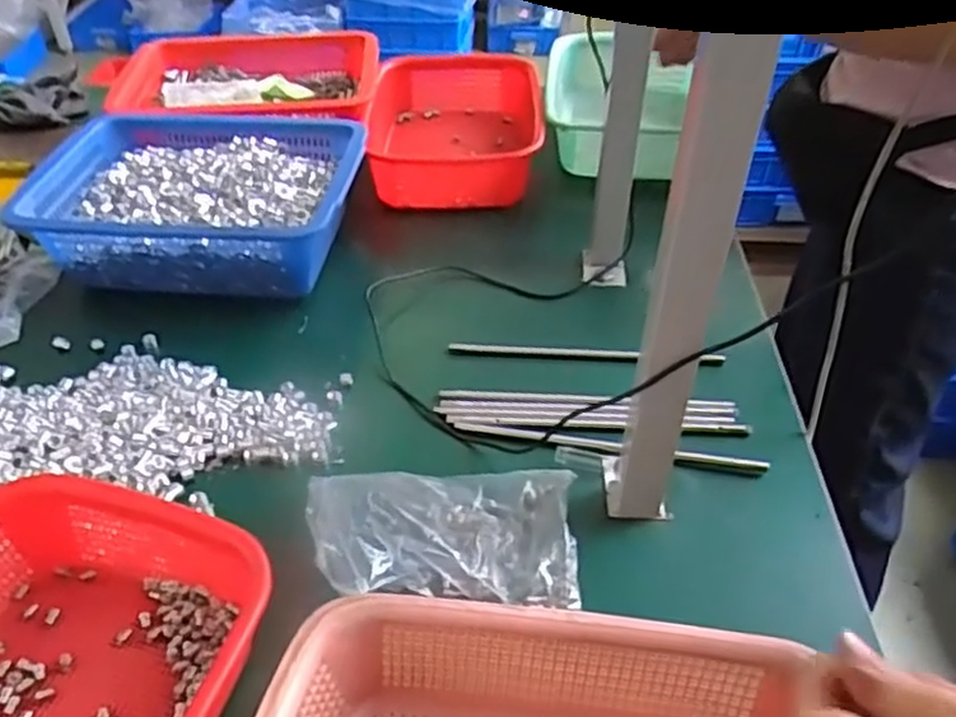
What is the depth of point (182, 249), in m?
0.781
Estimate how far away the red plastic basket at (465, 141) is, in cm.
99.8
